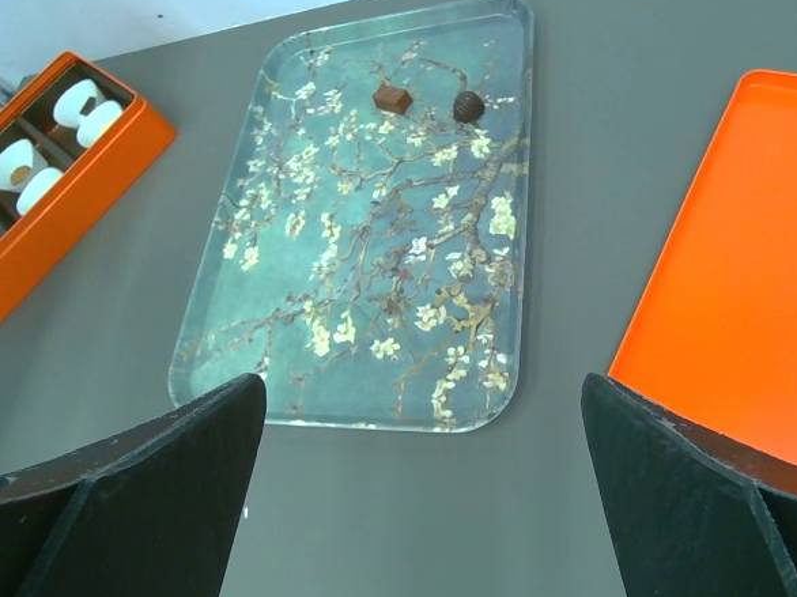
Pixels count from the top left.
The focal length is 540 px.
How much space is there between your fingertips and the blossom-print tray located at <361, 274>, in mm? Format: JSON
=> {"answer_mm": 327}
